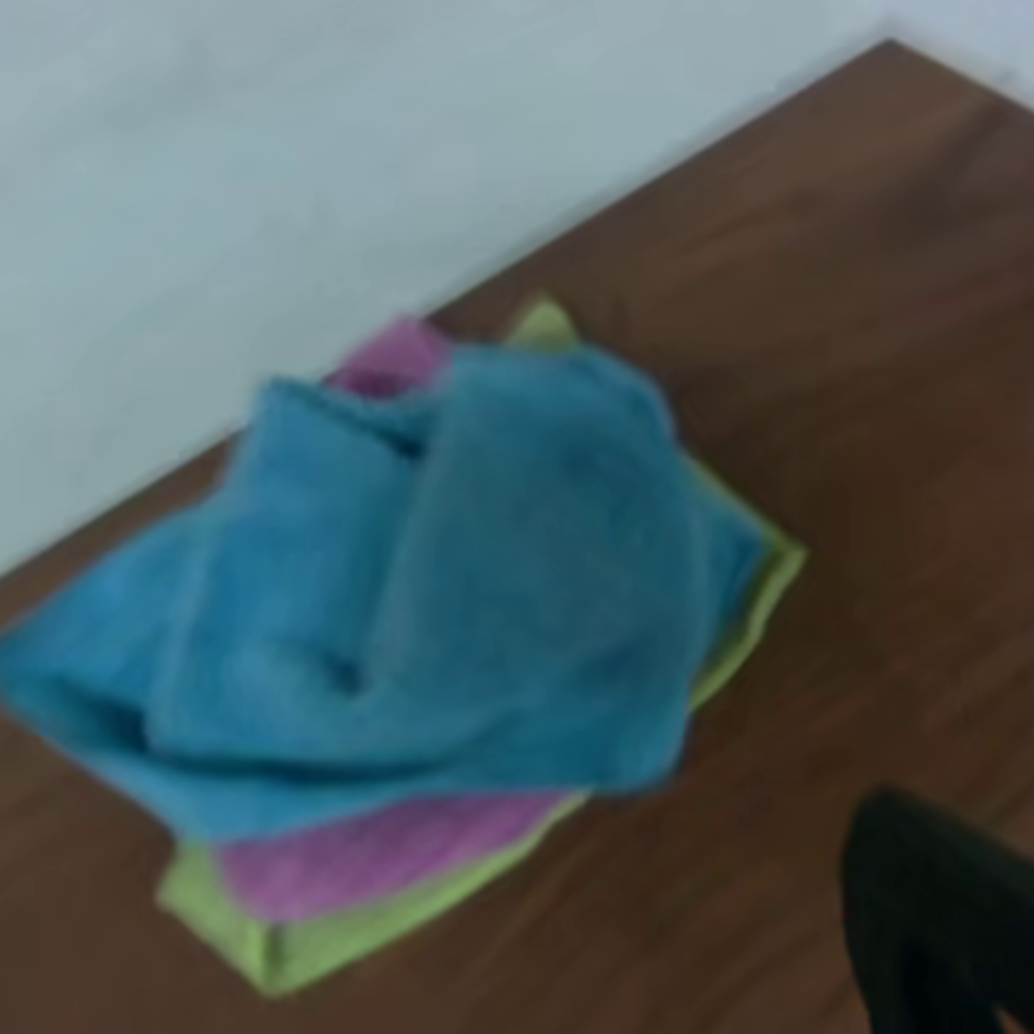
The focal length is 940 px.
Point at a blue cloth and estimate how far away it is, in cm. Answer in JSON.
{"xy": [417, 621], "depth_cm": 25.4}
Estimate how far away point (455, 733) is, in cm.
25.2
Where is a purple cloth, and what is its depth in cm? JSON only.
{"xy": [303, 874], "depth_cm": 27.0}
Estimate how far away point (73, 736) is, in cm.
30.0
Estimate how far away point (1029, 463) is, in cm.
29.6
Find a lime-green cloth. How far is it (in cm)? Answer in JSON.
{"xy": [282, 952], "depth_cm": 28.3}
